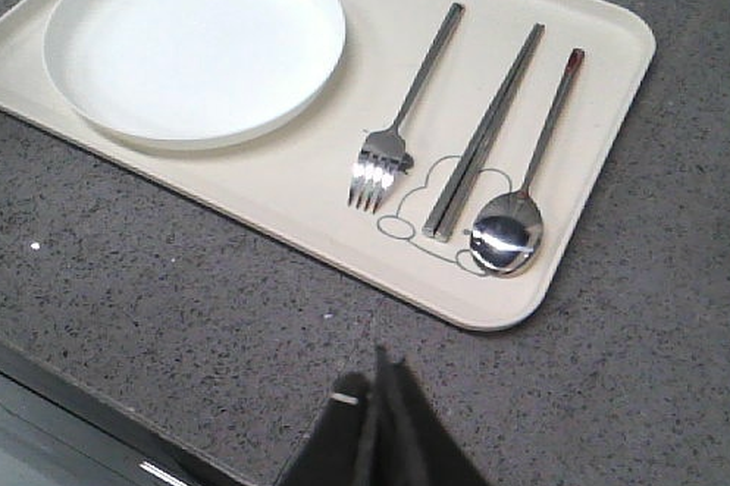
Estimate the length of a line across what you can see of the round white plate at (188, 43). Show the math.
Actual size ≈ 18.1 cm
Edge pixels: (44, 44), (342, 44)
Size in the image = 342 - 44 = 298 px
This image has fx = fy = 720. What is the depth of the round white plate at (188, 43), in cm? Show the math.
Depth = focal length × actual size / size in the image = 720 × 18.1 / 298 = 43.7 cm
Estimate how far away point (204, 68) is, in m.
0.454
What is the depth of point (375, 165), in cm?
41.4
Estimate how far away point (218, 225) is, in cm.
39.5
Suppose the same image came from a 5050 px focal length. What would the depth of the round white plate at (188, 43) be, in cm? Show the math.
Depth = focal length × actual size / size in the image = 5050 × 18.1 / 298 = 306.7 cm
